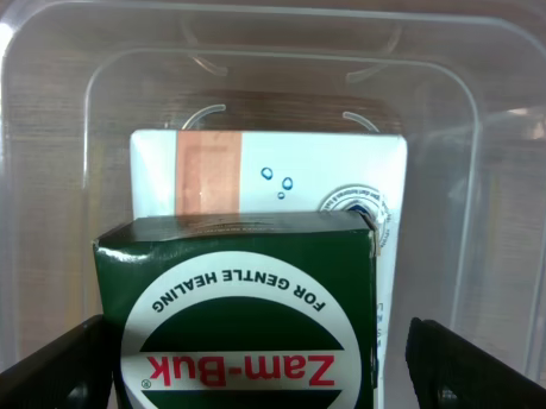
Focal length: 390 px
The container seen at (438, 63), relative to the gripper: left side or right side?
right
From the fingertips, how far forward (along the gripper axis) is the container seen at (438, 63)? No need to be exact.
approx. 0.11m
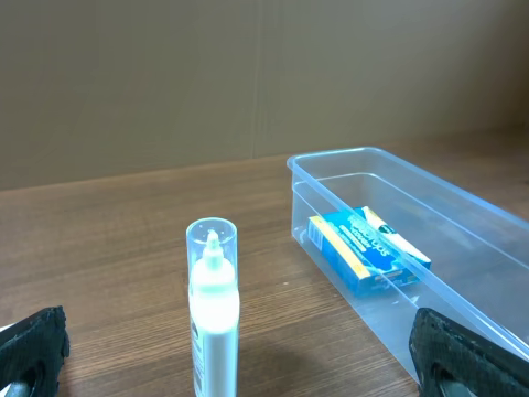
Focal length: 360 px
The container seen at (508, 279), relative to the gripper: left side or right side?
right
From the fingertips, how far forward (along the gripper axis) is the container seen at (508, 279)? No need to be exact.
approx. 0.18m
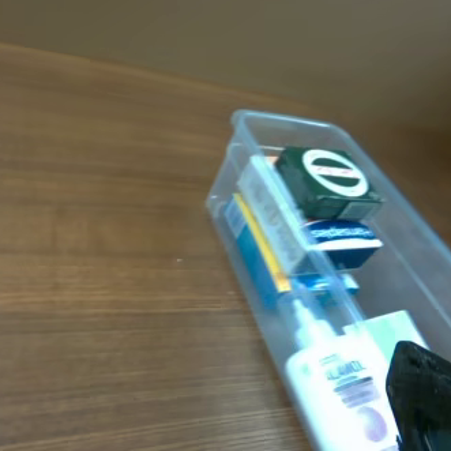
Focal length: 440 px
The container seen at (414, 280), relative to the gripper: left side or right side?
right
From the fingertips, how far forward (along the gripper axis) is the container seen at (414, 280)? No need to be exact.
approx. 0.21m
